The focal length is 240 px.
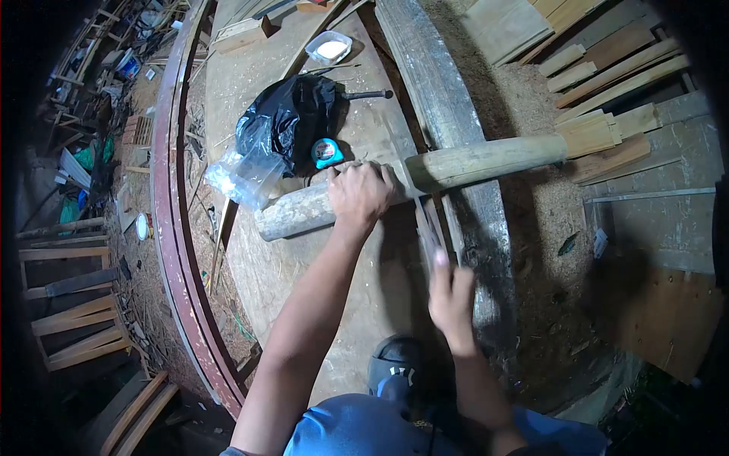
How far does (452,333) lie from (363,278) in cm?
24.1

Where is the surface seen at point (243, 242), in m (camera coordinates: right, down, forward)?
(-0.296, 0.018, 0.475)

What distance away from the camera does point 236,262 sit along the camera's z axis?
47.6cm

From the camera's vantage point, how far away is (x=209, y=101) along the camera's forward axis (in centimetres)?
45.4

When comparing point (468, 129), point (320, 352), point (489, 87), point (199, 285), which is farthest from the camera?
point (489, 87)

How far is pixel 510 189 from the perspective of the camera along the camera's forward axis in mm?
951

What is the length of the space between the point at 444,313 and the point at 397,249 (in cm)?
21.5

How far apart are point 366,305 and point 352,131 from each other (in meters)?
0.375

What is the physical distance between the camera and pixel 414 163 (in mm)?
399

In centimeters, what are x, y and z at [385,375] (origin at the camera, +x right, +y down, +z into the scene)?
(2.6, 30.7, 44.4)

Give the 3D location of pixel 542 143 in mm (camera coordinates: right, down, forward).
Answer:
(379, -203, 395)

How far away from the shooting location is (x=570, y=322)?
1.115m

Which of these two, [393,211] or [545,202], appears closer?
[393,211]

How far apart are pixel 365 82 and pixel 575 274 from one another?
1.518 m

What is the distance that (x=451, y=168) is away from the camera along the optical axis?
396 millimetres

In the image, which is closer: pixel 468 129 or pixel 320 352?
pixel 320 352

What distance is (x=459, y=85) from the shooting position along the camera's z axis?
459mm

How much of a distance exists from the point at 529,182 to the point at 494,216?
735mm

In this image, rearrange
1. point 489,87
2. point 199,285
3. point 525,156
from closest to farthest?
point 525,156, point 199,285, point 489,87

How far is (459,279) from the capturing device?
29.2 cm

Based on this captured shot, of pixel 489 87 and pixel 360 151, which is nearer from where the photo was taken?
pixel 360 151

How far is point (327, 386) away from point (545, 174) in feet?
4.412

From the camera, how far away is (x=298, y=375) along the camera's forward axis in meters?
0.240
